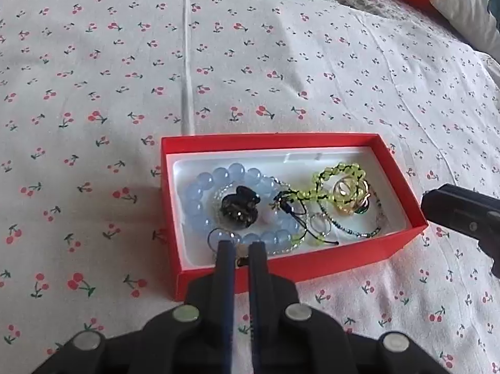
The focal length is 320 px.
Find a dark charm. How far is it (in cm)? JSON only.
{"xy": [237, 204], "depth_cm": 19.1}
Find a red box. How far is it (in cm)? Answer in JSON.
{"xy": [340, 258], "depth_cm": 19.5}
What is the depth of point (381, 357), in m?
0.061
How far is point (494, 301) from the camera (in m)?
0.220
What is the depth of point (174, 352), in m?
0.065
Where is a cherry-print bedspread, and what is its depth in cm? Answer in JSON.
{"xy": [2, 223], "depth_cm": 18.4}
